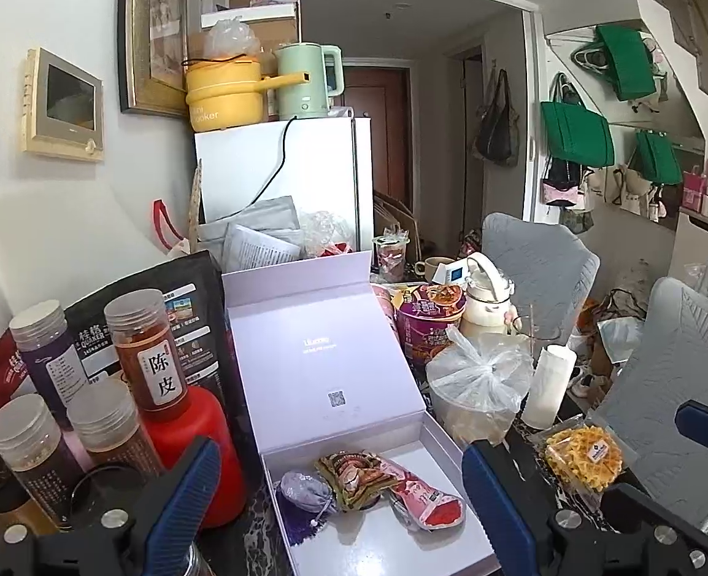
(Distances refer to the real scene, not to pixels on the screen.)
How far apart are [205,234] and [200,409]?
1.377 feet

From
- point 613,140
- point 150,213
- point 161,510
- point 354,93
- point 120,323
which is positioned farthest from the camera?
point 354,93

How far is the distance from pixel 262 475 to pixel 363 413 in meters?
0.158

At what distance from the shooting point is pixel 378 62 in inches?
134.07

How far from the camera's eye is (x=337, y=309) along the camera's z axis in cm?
55.5

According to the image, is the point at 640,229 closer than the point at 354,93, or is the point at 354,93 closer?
the point at 640,229

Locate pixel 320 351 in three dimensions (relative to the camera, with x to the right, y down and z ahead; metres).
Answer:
(-0.045, 0.086, 0.503)

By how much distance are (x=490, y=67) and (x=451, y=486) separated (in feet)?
8.490

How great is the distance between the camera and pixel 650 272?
1665 mm

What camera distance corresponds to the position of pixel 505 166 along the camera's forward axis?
215.9 centimetres

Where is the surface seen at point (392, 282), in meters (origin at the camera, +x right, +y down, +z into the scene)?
(0.101, -0.014, 0.975)

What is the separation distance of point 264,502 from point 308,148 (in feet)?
3.028

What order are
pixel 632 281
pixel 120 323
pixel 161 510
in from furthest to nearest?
pixel 632 281
pixel 120 323
pixel 161 510

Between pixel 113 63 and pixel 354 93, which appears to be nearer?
pixel 113 63

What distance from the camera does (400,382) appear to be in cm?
49.2

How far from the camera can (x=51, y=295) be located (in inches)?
14.65

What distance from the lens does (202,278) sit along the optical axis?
430mm

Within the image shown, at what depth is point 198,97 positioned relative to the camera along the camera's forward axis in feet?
2.946

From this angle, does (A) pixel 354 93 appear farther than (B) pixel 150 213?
Yes

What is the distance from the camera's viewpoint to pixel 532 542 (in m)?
0.061

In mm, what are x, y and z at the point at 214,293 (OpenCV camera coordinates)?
(-171, 4, 442)

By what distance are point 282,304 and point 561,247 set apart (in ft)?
2.193

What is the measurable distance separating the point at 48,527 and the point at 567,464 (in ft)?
1.926
